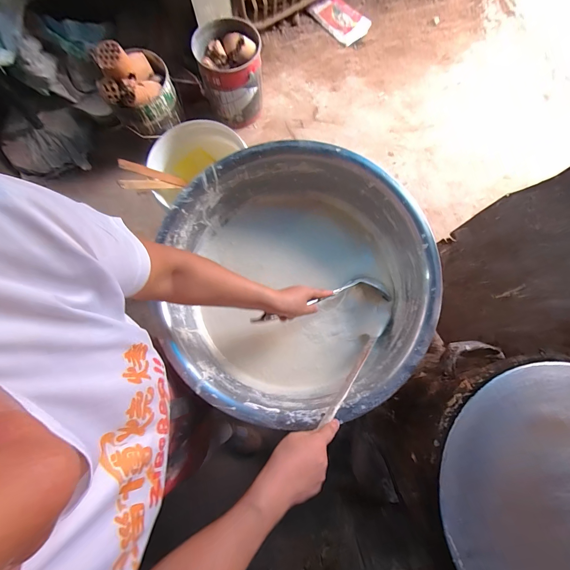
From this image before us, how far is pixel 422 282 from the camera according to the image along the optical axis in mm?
593

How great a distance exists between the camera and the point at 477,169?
1503 mm

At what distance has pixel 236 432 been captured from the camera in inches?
47.15

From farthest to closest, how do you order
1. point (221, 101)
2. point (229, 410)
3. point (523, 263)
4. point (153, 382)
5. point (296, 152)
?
point (221, 101), point (523, 263), point (296, 152), point (229, 410), point (153, 382)

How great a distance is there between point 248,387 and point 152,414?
0.325 m

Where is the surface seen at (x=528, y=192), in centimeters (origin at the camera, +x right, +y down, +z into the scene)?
(52.2, -19.8, 63.0)

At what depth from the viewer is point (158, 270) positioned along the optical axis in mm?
370

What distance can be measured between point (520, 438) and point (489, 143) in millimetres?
1669

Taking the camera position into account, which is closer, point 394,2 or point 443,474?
point 443,474

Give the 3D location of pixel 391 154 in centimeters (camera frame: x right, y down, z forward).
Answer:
(55.8, -68.3, 154.8)

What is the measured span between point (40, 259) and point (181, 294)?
0.780ft

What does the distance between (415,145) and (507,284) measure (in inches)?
40.18

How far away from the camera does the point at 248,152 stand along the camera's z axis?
0.616 m

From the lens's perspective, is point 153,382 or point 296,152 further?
point 296,152

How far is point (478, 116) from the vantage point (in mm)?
1607

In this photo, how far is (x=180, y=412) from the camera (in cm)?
53.1

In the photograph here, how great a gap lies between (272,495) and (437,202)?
152.9 cm

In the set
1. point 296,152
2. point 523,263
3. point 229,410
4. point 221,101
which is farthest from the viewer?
point 221,101

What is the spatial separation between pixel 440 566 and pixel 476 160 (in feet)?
5.485

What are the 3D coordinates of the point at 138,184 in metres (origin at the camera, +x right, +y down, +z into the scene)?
(-0.368, -0.252, 0.743)

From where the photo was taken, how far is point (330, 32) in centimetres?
174.4

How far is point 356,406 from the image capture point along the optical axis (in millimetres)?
544
